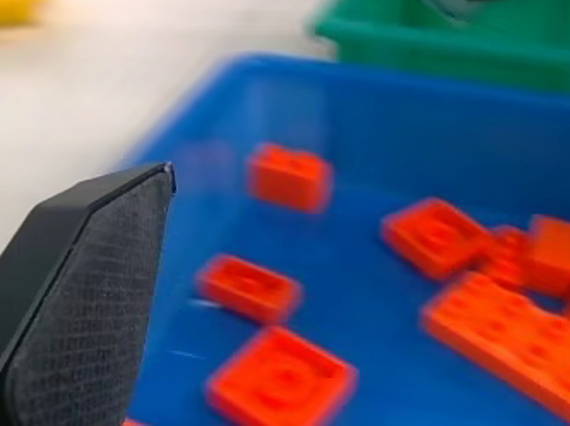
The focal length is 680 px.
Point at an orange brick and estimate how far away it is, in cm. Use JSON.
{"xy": [283, 387], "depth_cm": 20.3}
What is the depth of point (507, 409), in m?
0.210
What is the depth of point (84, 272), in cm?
7.0
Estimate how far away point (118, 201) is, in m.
0.081
